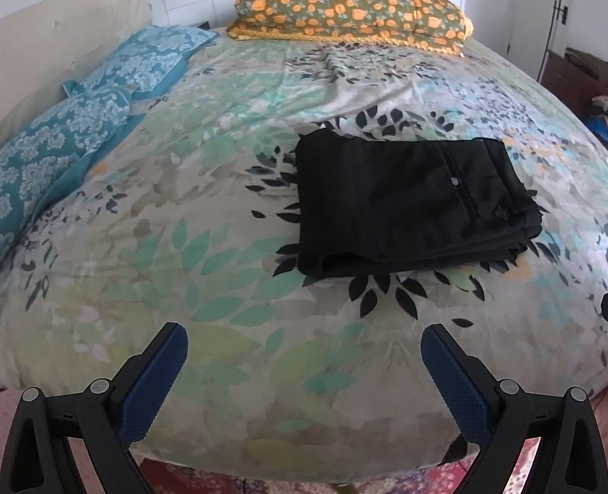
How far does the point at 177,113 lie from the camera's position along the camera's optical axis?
1.902ft

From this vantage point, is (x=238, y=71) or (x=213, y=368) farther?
(x=238, y=71)

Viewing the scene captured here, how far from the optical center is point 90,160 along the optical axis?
0.47m

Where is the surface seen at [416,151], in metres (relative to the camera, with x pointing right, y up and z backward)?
(0.156, 0.131, -0.358)

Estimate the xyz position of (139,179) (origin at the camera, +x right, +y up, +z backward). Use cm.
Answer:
(-29.4, 12.1, -44.1)

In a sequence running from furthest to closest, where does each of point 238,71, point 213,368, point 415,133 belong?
point 238,71
point 415,133
point 213,368

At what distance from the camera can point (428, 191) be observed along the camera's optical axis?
0.31 meters

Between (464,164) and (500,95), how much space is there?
21.56 inches

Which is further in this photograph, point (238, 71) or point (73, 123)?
point (238, 71)

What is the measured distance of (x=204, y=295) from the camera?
0.970ft

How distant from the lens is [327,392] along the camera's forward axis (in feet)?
0.74

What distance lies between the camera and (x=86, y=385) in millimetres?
223

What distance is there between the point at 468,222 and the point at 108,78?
3.394ft

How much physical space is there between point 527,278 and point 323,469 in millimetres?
312

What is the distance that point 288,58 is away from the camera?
2.584ft

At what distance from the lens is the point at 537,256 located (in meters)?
0.29

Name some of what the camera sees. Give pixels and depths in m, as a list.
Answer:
- black pants (408, 202): 0.306 m
- leaf-patterned bedspread (223, 225): 0.360 m
- orange-flowered pillow (352, 13): 0.745 m

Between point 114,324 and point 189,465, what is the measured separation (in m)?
0.18
